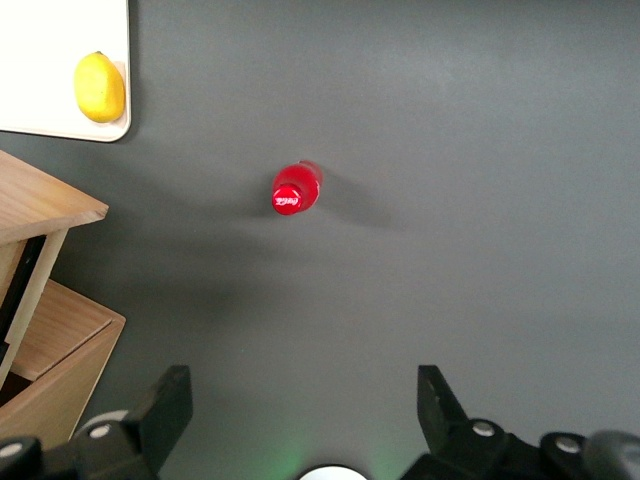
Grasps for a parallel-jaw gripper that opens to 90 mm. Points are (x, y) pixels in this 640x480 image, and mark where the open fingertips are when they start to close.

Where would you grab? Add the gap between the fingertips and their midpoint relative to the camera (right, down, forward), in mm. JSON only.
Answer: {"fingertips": [[272, 177], [318, 209]], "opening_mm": 56, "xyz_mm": [-29, -47, 382]}

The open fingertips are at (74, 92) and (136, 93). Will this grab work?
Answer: Yes

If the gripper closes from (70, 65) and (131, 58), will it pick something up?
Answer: Yes

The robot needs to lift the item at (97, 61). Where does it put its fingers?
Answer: [[70, 67], [140, 78]]

